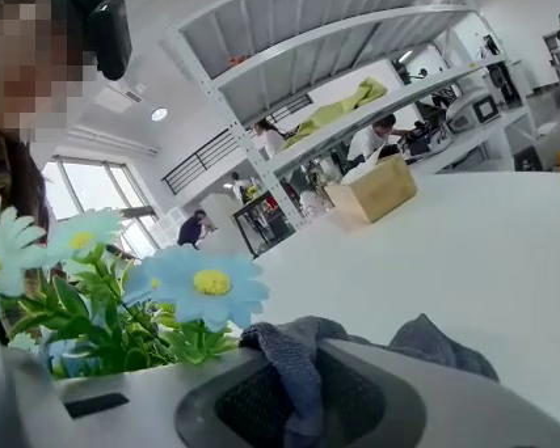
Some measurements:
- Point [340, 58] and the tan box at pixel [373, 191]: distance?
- Just about 127 cm.
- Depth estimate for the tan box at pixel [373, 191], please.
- That's 32 cm.
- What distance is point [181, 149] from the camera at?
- It's about 679 cm away.
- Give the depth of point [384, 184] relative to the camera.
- It's about 32 cm away.
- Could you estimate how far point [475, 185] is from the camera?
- It's about 22 cm away.
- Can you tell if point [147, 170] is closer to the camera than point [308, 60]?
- No.
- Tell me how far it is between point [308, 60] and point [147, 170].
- Around 742 cm.
